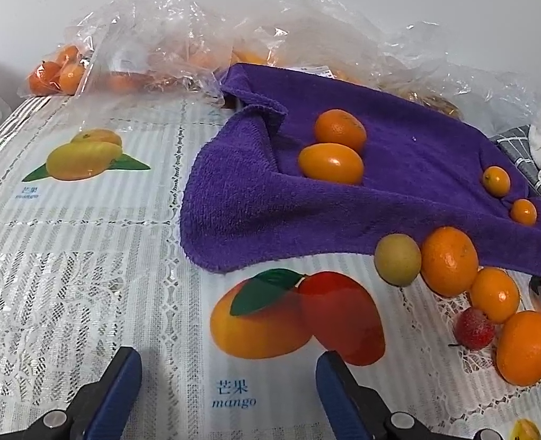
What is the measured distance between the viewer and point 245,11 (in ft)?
1.129

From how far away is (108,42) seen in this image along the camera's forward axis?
0.262 m

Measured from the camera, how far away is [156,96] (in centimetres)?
28.5

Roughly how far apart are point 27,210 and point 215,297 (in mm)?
125

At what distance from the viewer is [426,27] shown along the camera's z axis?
0.343 m

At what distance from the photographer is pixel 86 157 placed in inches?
7.79

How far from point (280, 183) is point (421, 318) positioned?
4.05 inches

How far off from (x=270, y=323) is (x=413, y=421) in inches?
3.08

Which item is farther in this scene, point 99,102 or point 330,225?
point 99,102

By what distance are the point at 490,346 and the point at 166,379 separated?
0.181 m

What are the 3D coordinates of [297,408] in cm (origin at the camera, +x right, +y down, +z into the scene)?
(1.2, 7.1, 10.9)

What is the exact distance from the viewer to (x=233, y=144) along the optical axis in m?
0.168

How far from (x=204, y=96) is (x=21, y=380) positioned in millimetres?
276

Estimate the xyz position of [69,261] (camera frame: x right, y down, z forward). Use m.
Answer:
(-0.096, 0.017, 0.135)

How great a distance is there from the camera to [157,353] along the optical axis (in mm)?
113

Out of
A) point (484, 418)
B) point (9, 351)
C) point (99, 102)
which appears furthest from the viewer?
point (99, 102)

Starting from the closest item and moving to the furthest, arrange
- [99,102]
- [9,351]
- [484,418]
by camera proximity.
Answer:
[9,351]
[484,418]
[99,102]

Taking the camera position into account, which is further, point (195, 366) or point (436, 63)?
point (436, 63)

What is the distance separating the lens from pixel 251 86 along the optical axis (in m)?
0.292

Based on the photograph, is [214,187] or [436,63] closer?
[214,187]

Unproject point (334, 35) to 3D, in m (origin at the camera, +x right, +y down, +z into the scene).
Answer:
(0.085, -0.231, 0.354)

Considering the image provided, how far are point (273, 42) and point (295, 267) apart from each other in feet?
0.924

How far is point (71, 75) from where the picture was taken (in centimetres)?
26.4
